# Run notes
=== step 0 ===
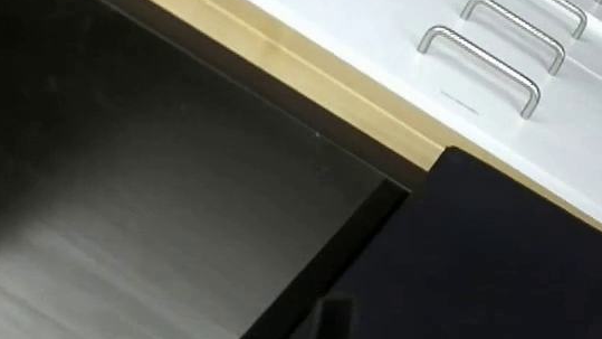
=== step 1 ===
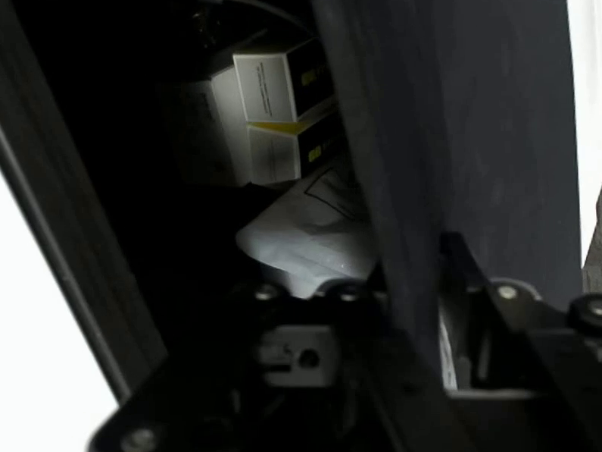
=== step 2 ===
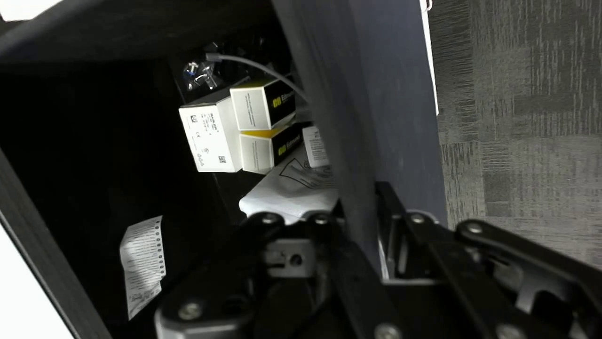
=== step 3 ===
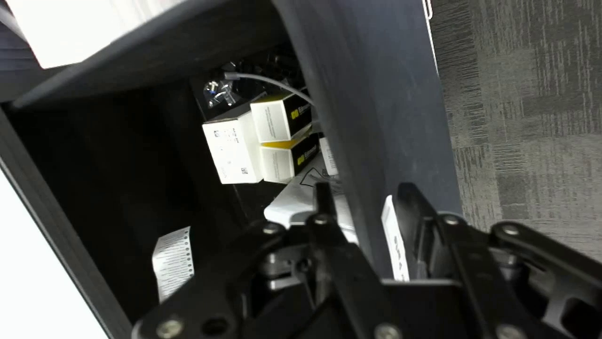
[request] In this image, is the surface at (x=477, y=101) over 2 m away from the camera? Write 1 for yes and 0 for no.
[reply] 0
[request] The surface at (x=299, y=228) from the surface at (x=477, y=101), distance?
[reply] 1.316 m
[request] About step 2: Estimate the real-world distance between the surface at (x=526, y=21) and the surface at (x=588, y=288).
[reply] 1.255 m
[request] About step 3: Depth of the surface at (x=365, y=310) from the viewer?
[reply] 0.075 m
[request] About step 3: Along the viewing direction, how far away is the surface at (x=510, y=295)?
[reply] 0.082 m
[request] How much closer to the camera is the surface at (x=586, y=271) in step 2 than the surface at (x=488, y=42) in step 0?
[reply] 0.684 m
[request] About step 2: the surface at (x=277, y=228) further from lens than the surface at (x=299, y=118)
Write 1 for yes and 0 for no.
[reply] 0
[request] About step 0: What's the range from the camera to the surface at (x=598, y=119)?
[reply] 0.747 m
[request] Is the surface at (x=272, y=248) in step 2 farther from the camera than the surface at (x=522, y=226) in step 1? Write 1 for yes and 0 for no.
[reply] 0
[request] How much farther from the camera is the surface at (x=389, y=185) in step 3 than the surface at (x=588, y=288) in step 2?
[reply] 0.102 m
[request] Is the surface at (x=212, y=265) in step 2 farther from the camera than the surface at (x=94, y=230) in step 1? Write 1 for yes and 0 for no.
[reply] 0
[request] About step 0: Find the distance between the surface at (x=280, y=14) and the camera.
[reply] 0.648 m
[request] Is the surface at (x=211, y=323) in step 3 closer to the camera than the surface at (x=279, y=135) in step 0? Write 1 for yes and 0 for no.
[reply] 1
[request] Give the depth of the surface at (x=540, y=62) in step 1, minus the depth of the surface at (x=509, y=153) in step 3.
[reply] -0.971 m
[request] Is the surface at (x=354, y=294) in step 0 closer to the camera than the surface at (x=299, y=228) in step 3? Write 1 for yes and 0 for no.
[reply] 0
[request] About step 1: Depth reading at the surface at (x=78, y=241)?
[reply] 0.141 m
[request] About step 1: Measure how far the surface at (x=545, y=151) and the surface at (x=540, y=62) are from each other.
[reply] 0.049 m
